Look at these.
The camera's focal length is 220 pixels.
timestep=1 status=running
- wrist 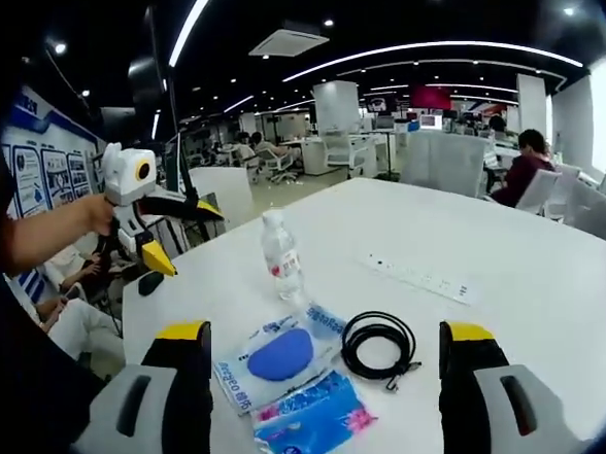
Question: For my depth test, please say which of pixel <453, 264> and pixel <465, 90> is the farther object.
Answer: pixel <465, 90>

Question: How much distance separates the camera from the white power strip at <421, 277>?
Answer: 404 mm

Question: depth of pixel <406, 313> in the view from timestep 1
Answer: 332 mm

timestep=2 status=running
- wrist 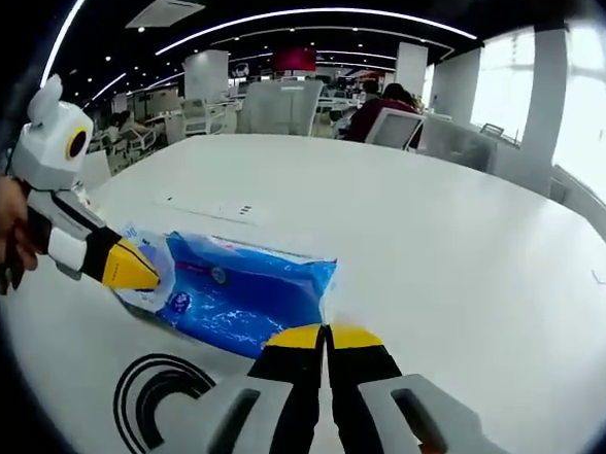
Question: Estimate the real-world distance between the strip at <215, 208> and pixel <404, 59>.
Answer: 6035 mm

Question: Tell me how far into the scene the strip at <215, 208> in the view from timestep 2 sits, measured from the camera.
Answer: 392 mm

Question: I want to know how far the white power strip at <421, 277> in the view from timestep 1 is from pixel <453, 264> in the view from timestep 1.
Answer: 101 mm

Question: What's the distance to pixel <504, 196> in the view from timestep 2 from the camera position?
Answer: 513 mm

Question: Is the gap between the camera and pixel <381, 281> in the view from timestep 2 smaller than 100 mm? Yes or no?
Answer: no

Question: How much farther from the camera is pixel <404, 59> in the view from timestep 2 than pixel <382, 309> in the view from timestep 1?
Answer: 3463 mm

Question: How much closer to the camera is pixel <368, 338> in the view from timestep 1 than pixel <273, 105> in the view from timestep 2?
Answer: 642 mm

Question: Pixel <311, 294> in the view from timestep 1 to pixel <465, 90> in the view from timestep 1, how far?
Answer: 6702 mm

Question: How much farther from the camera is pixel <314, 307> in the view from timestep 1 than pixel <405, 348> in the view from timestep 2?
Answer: 185 mm

